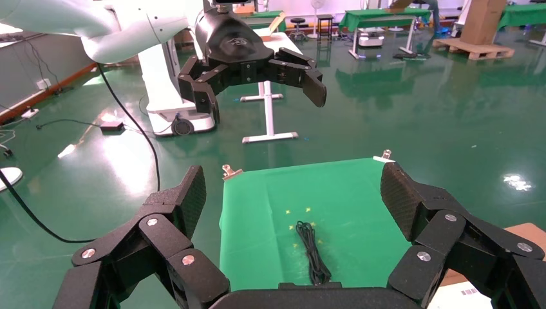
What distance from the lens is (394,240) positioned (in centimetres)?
70.4

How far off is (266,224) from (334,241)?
0.182m

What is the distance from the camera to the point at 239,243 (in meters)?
0.711

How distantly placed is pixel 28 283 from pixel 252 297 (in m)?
0.879

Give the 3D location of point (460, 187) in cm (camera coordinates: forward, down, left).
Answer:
(93.6, 10.1, -62.2)

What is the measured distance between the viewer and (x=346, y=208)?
80.7 centimetres

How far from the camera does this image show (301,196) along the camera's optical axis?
0.858 m

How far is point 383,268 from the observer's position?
64.2 cm

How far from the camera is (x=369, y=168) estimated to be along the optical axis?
964 mm

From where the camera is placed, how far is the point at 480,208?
2.765 ft

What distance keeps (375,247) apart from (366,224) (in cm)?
7.7

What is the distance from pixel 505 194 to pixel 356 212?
0.526 meters

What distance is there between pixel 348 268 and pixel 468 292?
0.247 metres

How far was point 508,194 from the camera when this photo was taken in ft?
2.946

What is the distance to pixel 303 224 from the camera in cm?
74.8

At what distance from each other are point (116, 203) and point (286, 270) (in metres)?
0.634

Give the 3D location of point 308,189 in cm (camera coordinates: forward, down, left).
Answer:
(88.1, 10.0, -10.6)

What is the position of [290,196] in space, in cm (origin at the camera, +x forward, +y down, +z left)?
(85.6, 11.9, -4.8)
